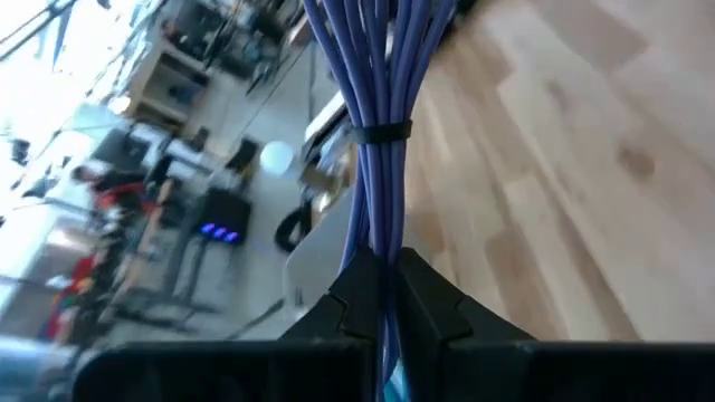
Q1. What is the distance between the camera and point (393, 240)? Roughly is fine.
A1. approx. 0.1 meters

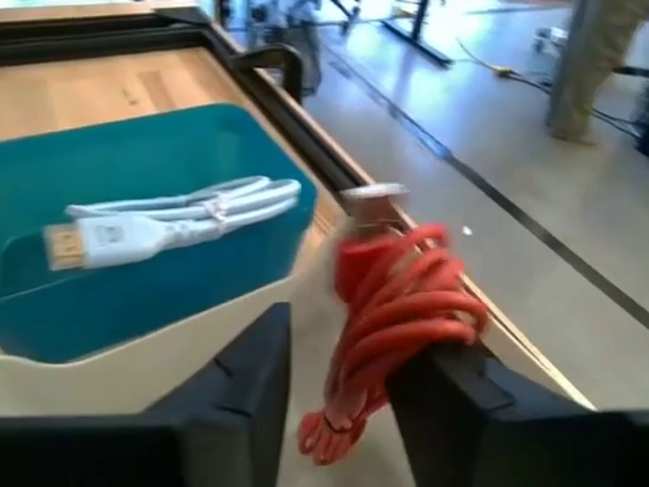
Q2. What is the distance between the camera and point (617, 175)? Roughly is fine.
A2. approx. 2.1 meters

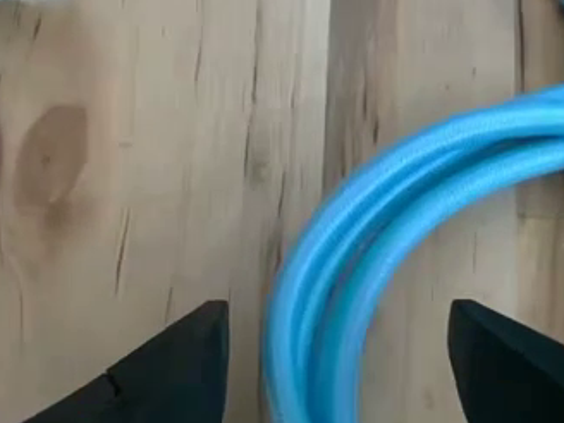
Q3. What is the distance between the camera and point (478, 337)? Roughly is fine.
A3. approx. 0.1 meters

